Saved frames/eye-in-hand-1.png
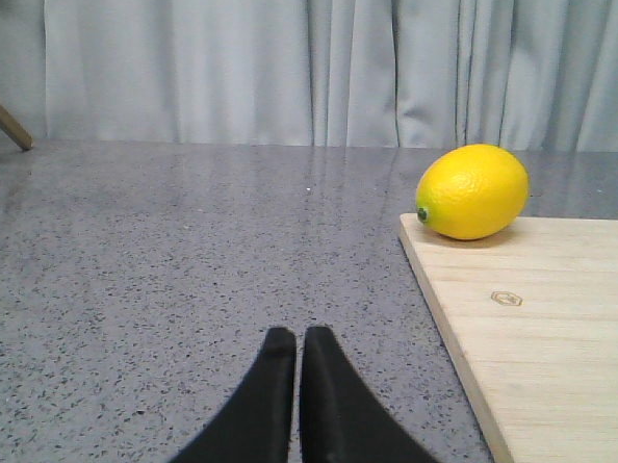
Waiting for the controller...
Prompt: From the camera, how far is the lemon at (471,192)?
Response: 0.348 m

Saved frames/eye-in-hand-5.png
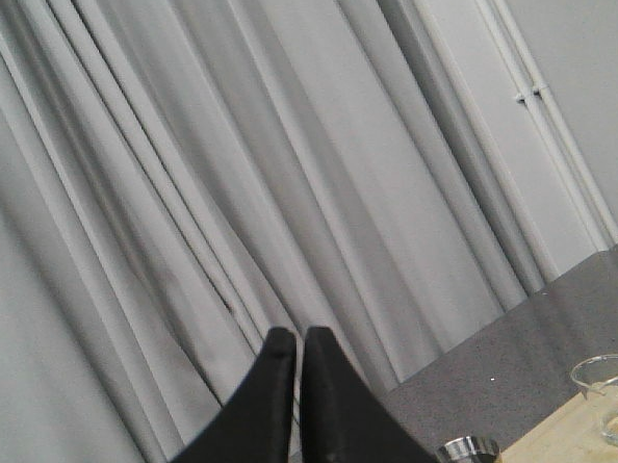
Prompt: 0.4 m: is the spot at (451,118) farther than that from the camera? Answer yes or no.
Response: Yes

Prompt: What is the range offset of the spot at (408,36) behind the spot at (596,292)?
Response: 0.132 m

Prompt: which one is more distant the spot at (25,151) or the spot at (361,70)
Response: The spot at (361,70)

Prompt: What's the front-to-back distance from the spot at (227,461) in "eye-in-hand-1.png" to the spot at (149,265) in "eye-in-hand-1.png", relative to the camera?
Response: 0.304 m

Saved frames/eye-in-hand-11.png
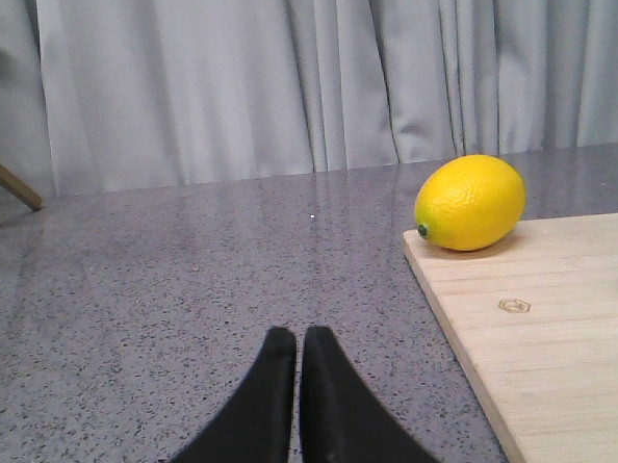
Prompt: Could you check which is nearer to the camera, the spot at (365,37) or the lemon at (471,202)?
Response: The lemon at (471,202)

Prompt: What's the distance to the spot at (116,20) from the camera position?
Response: 0.654 m

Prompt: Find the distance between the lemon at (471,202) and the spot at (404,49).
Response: 0.410 m

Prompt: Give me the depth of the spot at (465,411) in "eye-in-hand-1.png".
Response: 0.244 m

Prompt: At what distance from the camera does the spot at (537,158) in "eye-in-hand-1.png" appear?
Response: 0.697 m

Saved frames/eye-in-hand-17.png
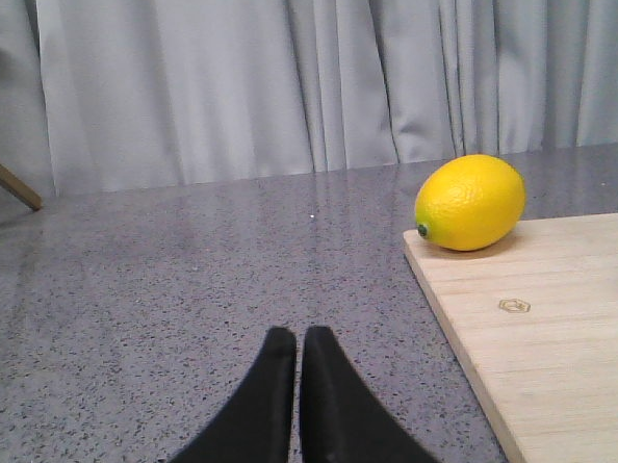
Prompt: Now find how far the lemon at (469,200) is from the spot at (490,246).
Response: 0.056 m

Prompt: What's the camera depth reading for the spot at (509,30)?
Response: 0.702 m

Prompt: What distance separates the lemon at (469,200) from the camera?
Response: 0.352 m

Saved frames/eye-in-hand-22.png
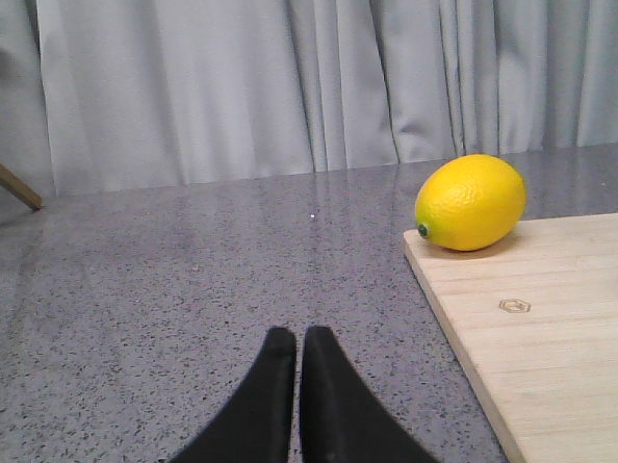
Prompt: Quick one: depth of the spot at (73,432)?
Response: 0.265 m

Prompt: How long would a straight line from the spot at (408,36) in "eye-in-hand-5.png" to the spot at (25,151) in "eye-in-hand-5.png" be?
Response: 0.681 m

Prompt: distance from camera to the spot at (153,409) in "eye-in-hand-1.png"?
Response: 0.238 m

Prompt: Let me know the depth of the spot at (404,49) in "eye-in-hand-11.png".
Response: 0.693 m

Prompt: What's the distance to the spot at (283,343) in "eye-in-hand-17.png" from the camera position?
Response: 0.102 m

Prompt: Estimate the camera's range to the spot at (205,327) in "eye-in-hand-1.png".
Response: 0.300 m

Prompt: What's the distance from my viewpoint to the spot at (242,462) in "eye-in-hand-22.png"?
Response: 0.066 m

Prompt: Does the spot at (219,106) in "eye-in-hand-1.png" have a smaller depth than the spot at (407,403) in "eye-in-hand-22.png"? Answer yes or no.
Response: No

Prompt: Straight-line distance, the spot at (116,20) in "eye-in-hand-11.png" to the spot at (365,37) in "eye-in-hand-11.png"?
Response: 0.325 m

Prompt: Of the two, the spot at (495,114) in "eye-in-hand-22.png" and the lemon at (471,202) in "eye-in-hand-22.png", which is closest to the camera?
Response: The lemon at (471,202) in "eye-in-hand-22.png"

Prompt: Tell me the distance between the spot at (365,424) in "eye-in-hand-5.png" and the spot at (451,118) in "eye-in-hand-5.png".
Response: 0.961 m

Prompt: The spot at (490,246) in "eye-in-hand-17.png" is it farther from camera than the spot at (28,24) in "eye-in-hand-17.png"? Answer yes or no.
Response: No

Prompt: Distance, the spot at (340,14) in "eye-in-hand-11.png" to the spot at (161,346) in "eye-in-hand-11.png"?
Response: 0.500 m

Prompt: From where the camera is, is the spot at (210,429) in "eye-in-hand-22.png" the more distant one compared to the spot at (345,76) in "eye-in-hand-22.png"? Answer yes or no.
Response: No

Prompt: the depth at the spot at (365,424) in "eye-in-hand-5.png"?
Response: 0.077 m

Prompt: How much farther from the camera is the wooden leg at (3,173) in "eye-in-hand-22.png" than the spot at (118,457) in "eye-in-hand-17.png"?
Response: 0.358 m

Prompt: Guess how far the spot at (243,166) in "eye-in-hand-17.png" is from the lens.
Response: 0.739 m

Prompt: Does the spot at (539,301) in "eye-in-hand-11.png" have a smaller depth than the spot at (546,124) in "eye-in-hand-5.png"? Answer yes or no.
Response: Yes

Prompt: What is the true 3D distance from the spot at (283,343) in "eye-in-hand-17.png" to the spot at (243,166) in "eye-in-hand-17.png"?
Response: 0.654 m

